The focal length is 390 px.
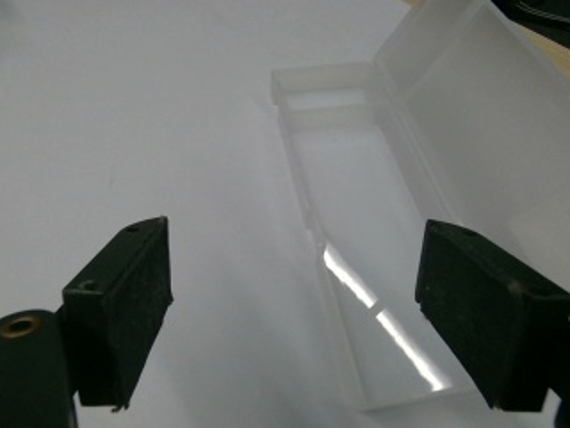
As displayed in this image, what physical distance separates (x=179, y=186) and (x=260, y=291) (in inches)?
3.25

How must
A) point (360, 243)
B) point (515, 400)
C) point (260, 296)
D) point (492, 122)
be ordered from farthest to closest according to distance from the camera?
point (492, 122) > point (360, 243) > point (260, 296) > point (515, 400)

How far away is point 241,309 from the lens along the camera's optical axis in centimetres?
18.9

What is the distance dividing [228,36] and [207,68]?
4.4cm

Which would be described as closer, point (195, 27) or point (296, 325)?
point (296, 325)

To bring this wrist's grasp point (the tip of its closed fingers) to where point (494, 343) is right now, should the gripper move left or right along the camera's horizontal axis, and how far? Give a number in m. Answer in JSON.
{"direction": "right", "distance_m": 0.040}

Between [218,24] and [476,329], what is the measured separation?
32.0cm

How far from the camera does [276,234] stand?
21.4cm

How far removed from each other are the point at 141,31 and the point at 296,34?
13.0 cm

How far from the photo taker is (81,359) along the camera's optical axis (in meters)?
0.07

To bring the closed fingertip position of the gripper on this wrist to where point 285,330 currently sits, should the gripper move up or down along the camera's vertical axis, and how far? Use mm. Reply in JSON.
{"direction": "down", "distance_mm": 49}

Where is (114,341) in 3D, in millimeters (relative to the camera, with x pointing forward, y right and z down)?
(68, -31, 23)

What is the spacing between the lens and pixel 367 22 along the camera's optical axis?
0.34m

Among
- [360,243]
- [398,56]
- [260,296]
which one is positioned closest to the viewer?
[260,296]

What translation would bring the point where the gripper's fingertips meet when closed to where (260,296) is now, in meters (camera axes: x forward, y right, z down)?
(0.081, -0.013, 0.035)

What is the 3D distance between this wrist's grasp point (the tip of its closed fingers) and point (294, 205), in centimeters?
11.4

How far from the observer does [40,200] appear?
8.50 inches

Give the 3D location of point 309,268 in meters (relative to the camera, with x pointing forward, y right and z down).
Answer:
(0.204, 0.012, 0.028)

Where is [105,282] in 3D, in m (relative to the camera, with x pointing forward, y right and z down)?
(0.068, -0.033, 0.013)

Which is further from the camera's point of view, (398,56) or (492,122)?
(398,56)

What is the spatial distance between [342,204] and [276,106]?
0.09 m

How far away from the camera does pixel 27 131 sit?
0.25 m

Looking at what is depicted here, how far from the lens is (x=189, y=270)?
19.8 centimetres

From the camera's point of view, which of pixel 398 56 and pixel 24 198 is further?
pixel 398 56

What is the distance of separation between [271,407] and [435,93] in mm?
236

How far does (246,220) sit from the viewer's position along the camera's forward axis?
0.22 metres

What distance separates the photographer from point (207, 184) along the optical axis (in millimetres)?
230
